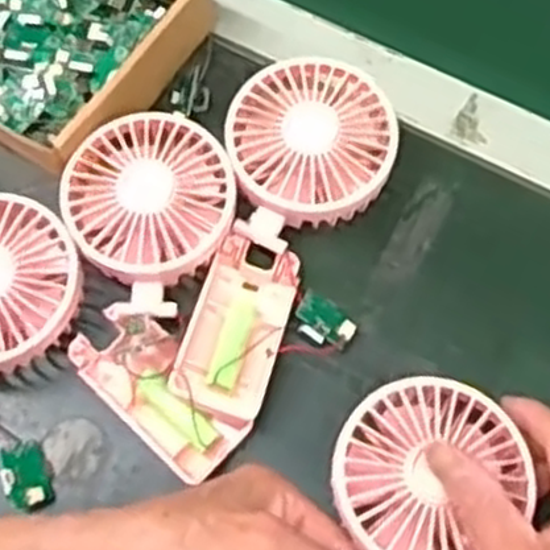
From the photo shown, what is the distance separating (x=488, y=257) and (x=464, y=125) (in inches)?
3.05

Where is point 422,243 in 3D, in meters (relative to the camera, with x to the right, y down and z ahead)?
(0.079, -0.018, 0.512)

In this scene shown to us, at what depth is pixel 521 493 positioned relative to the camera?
445 mm

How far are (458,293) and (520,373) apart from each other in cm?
5.1

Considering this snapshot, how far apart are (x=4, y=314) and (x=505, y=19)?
1.757ft

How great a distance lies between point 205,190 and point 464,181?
14.3 centimetres

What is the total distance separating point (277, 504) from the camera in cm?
42.5

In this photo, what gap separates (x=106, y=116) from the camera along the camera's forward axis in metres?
0.487

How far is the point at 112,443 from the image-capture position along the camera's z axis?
47.6 centimetres

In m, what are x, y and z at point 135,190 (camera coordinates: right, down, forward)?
(-0.071, -0.043, 0.474)

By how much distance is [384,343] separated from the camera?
0.496m

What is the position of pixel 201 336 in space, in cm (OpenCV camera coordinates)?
(-3.7, 3.0, 47.1)

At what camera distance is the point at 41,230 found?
1.546 ft

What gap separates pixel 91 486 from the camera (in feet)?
1.539

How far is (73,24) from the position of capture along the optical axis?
1.729 feet

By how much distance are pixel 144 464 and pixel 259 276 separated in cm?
11.2

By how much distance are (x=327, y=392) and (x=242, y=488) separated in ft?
0.299

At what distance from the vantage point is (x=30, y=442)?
0.473m
